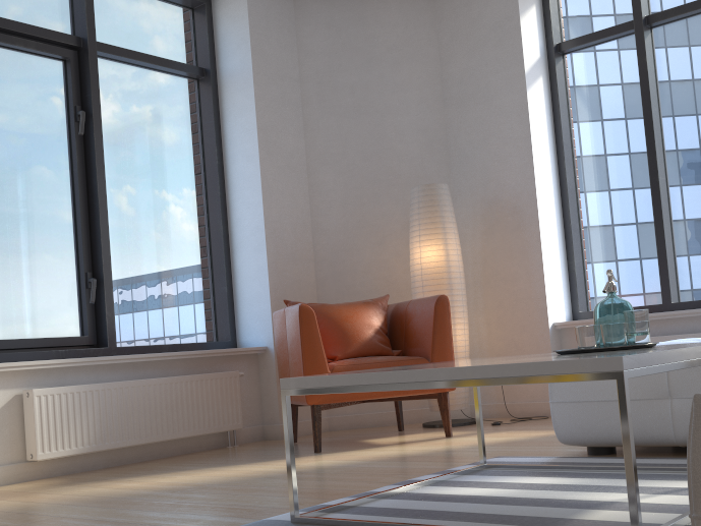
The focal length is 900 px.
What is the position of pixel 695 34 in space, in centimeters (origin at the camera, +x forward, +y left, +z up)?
(571, -216, 143)

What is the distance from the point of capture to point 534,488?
2.92m

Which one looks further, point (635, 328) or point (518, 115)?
point (518, 115)

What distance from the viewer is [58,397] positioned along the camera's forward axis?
460 centimetres

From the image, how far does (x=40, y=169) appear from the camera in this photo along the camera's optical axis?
5178mm

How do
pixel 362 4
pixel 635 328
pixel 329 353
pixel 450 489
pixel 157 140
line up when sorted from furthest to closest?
pixel 362 4, pixel 157 140, pixel 329 353, pixel 450 489, pixel 635 328

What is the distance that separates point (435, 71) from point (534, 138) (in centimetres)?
92

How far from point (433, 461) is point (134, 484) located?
1343 mm

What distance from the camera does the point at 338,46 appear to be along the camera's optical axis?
20.8ft

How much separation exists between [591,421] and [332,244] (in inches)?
114

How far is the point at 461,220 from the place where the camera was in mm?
6235

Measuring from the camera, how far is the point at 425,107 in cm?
634

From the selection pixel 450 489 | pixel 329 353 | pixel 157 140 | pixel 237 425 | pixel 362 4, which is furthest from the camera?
pixel 362 4

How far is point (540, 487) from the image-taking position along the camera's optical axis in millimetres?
2930

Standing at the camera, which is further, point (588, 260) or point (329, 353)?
point (588, 260)

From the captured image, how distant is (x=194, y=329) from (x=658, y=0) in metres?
3.67

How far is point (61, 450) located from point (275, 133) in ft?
8.27

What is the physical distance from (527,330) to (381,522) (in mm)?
3588

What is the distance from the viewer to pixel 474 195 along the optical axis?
6172mm

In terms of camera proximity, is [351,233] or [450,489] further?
[351,233]

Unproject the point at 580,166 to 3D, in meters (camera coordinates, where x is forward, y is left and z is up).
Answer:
(6.18, -1.57, 0.66)

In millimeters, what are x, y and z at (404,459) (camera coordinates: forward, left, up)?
(4124, -249, -906)

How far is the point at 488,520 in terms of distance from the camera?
2.46 meters
